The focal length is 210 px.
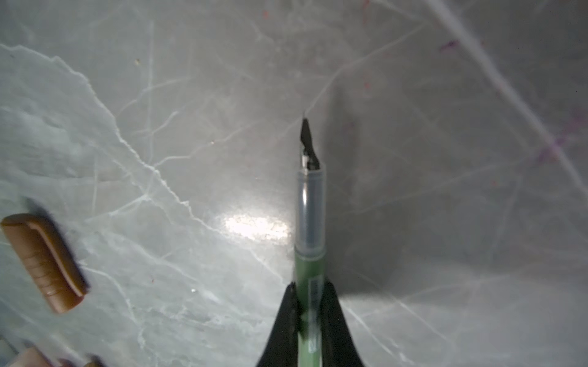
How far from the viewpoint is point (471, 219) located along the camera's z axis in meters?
0.078

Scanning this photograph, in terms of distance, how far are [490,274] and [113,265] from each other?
189 mm

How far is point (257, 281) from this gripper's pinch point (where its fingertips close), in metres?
0.026

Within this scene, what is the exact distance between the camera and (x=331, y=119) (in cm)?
7.5

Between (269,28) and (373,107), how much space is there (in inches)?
1.70

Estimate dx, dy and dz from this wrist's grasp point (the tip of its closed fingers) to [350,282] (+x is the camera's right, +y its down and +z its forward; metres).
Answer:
(0.022, -0.005, 0.001)

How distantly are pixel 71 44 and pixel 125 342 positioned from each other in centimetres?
17.0

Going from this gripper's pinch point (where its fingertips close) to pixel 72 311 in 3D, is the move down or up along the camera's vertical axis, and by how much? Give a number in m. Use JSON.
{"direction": "down", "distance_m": 0.035}

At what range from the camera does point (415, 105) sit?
6.9cm

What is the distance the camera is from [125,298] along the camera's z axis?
0.126m

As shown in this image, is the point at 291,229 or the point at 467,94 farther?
the point at 291,229

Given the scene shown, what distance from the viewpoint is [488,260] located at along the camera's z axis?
0.082 meters

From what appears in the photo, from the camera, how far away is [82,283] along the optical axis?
12.6cm

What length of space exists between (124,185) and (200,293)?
0.215 feet

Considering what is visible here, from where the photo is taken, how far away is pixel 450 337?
0.096 m

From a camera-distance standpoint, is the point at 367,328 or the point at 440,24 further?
the point at 367,328

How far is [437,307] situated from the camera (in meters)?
0.092

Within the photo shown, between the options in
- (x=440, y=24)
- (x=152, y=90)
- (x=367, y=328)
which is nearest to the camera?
(x=440, y=24)

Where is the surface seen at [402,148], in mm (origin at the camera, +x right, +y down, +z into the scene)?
(34, -9, 74)

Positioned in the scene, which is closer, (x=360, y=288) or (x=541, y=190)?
(x=541, y=190)

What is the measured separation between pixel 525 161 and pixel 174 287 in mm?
168

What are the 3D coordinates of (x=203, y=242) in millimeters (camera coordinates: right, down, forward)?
(-51, 30, 102)

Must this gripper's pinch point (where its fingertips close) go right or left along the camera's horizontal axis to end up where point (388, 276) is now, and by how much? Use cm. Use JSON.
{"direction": "right", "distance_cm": 3.7}

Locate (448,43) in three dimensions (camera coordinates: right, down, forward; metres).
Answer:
(0.043, -0.038, 0.063)

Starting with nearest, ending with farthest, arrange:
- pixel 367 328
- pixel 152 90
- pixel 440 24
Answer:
1. pixel 440 24
2. pixel 152 90
3. pixel 367 328

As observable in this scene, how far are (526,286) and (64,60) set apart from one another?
20.6 cm

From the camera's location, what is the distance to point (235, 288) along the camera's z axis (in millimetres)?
109
